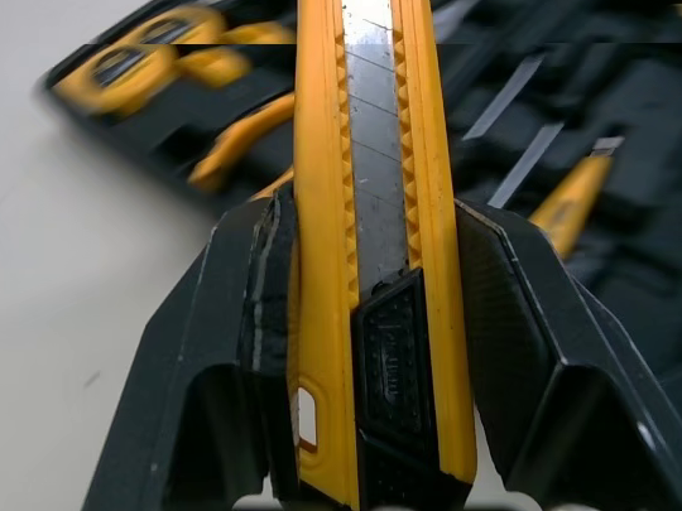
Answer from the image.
Out of point [350, 13] and point [630, 263], which is closer in?
point [350, 13]
Quick one: depth of point [455, 482] in centimetres? Just the number.
7.4
What depth does the camera see point [526, 251] at in centimetres? Just the number.
6.8
